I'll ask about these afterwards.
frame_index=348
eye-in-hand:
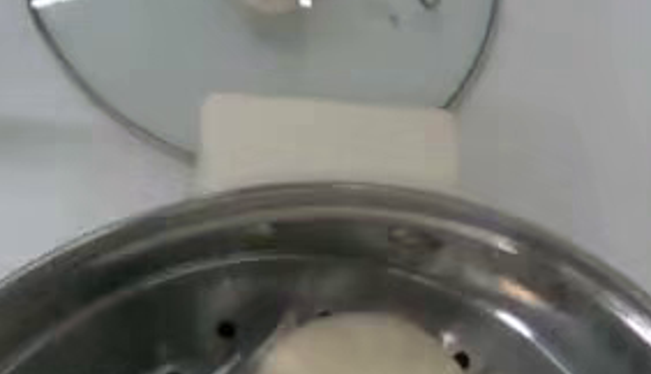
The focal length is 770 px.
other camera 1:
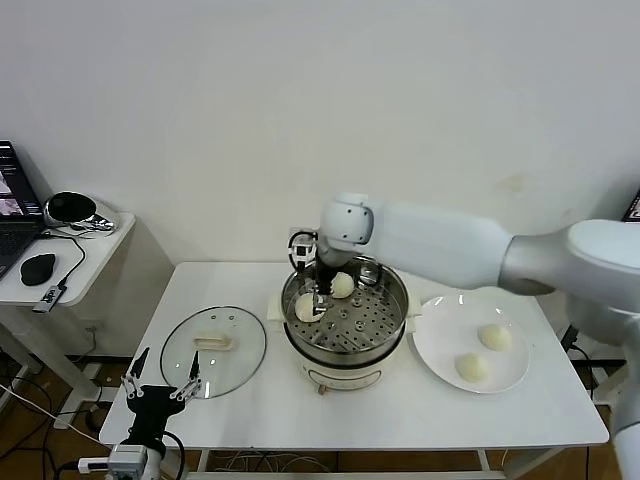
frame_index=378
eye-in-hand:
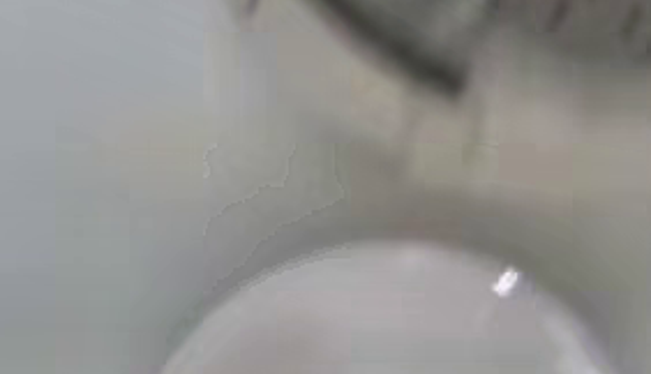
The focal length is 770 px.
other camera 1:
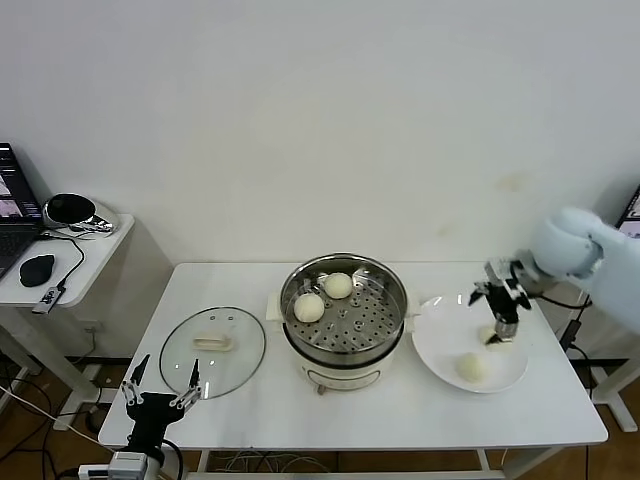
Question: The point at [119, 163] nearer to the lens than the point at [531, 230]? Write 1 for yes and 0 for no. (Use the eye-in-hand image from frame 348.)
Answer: 0

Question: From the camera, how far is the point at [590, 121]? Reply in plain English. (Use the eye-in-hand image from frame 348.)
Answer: 45.0 cm or so.

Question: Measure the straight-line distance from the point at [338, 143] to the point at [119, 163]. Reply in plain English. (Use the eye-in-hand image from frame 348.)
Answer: Somewhere around 22.1 cm.

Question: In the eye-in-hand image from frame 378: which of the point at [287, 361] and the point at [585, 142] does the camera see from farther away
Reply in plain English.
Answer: The point at [287, 361] is farther.

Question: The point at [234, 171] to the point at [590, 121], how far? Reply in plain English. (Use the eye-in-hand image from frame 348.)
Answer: Straight line: 30.0 cm.

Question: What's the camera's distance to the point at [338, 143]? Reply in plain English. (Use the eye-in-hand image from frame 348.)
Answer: Maybe 22.1 cm.

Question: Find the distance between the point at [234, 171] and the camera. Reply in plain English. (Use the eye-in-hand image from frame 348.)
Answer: Estimated at 21.4 cm.

